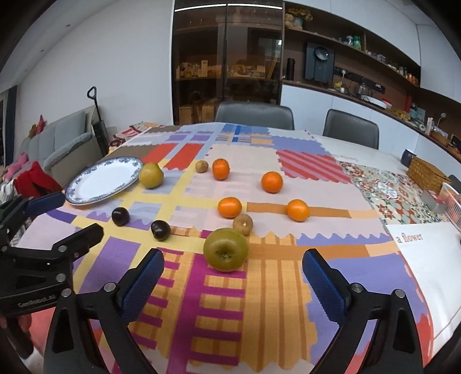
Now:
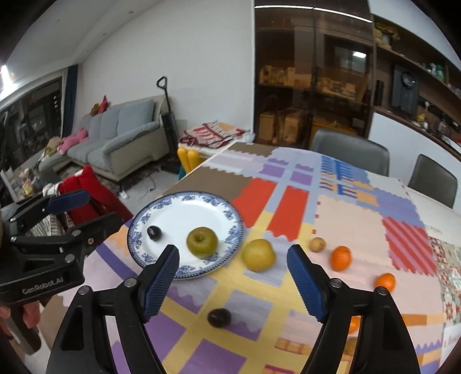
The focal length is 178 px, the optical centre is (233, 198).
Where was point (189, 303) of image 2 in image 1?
[103, 217]
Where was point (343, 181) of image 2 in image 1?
[239, 135]
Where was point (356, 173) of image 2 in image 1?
[256, 129]
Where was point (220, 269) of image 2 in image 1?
[126, 193]
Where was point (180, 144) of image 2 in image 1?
[110, 147]
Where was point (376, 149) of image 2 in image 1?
[278, 110]
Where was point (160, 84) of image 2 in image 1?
[90, 94]
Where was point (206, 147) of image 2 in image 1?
hidden
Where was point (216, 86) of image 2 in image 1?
[140, 89]
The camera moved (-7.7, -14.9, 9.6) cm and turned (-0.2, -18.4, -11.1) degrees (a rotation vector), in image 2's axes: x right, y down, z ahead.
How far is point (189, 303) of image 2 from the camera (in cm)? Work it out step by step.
In image 1: (103, 217)
Lens distortion: too large to triangulate
Depth ≈ 20.9 cm
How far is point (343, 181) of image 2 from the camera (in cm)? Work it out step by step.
In image 1: (239, 135)
Lens distortion: too large to triangulate
Depth ≈ 46.4 cm
